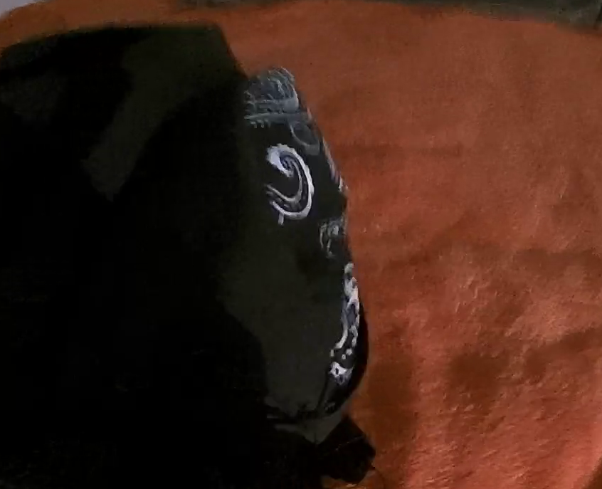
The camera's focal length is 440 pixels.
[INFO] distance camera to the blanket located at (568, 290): 167 mm
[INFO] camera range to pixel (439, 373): 147 mm
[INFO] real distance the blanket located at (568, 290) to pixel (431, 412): 89 mm
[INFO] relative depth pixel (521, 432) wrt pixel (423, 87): -162 mm
